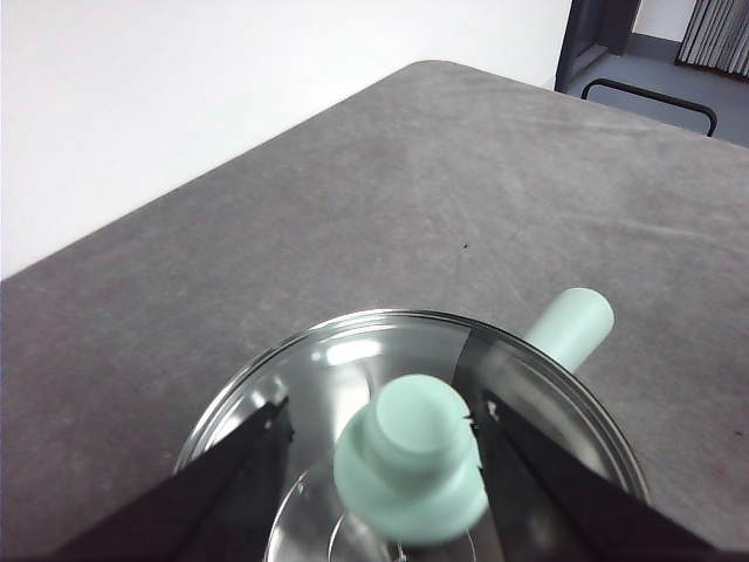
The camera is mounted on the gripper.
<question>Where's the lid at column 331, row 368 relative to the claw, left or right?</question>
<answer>left</answer>
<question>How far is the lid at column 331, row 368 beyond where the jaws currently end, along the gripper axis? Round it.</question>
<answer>10 cm</answer>
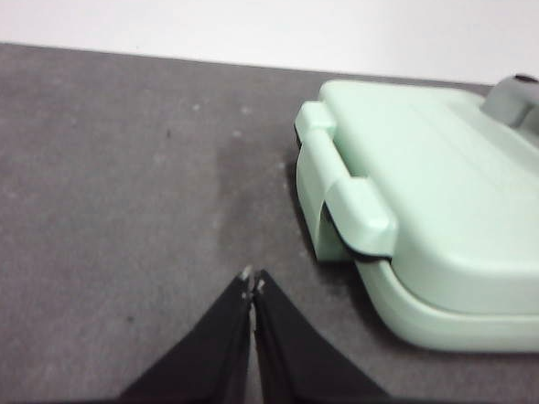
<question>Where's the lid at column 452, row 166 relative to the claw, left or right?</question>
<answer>right</answer>
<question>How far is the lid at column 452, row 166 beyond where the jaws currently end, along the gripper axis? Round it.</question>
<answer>15 cm</answer>
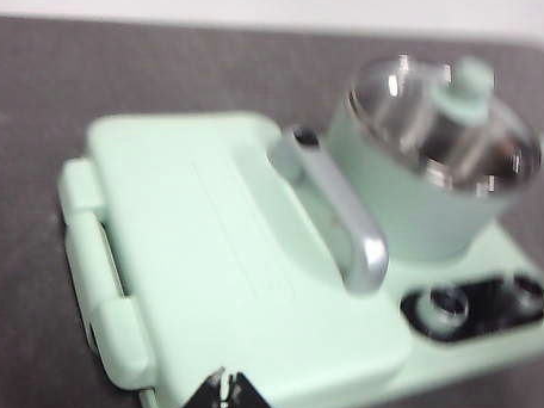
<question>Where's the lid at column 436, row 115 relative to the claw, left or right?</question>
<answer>right</answer>
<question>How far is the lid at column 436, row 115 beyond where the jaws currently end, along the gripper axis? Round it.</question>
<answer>32 cm</answer>
